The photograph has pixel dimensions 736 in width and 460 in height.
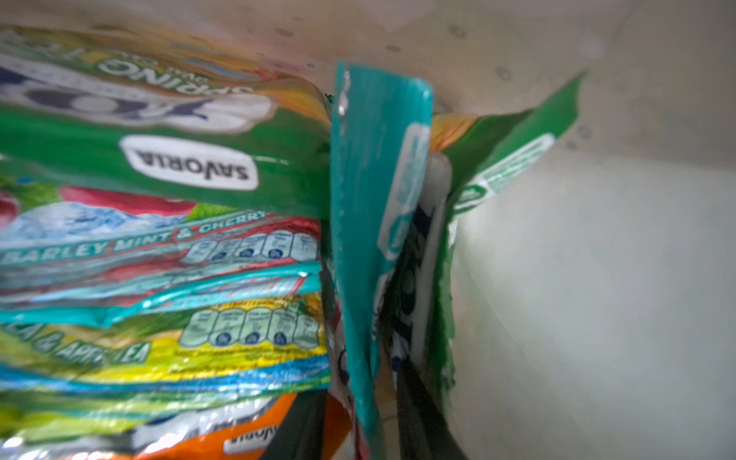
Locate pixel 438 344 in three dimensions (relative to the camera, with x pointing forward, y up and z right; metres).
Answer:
(0.082, -0.035, 0.024)

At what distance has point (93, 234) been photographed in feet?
0.297

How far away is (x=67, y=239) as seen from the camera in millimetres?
87

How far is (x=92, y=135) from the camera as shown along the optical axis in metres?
0.057

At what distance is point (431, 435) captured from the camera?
6.2 cm

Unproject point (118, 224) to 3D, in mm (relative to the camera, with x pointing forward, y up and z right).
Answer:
(94, 2, -89)

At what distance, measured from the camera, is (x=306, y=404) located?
0.072m

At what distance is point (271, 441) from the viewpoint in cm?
6.0

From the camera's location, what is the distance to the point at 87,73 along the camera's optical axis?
7.3 centimetres

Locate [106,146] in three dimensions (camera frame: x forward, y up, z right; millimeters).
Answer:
(58, 17, -58)

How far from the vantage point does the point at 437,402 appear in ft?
0.275

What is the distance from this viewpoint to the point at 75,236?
0.290 feet
